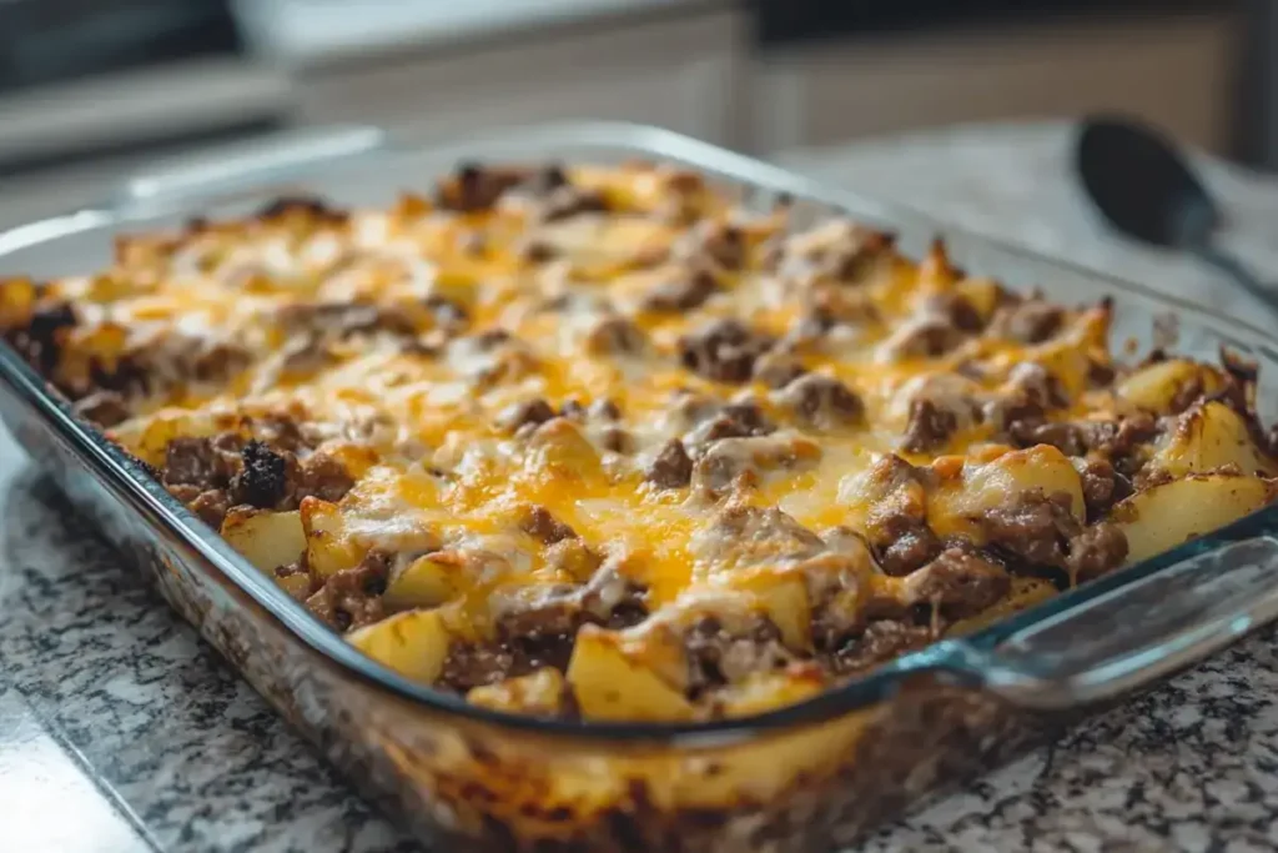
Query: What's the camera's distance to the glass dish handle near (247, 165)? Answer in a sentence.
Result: The depth is 80.6cm.
